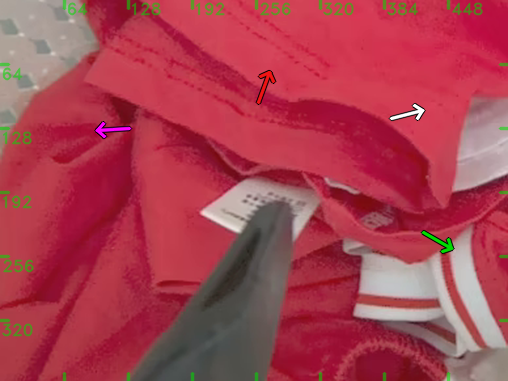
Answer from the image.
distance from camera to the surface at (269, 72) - 17 cm
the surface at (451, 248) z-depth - 17 cm
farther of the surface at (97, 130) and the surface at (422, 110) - The surface at (97, 130)
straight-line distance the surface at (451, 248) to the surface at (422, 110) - 4 cm
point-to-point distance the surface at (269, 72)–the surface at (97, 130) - 6 cm
